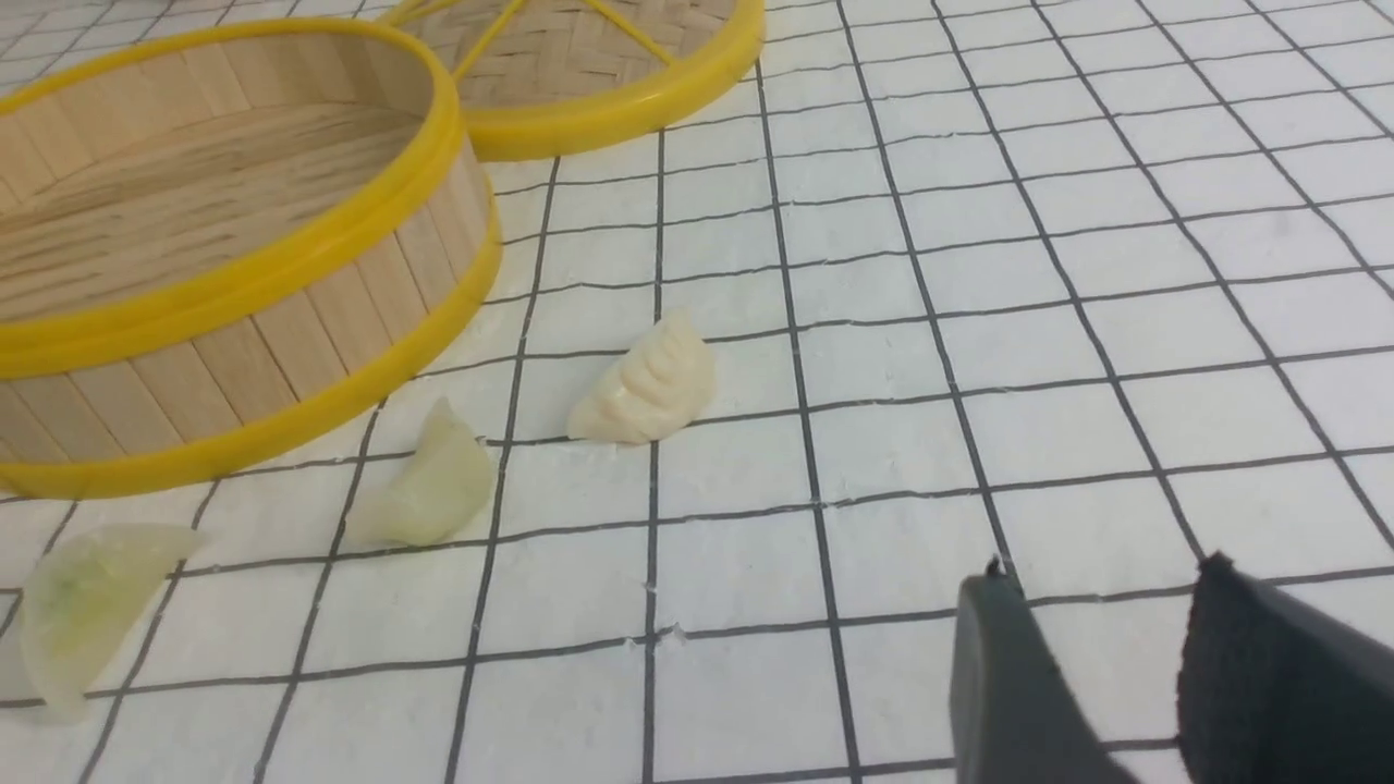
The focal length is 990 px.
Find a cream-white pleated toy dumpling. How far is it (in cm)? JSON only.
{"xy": [656, 388], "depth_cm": 30.1}
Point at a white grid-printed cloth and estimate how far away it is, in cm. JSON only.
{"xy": [1014, 227], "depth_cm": 35.6}
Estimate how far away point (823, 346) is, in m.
0.326
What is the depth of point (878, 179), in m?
0.394
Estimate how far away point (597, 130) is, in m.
0.441
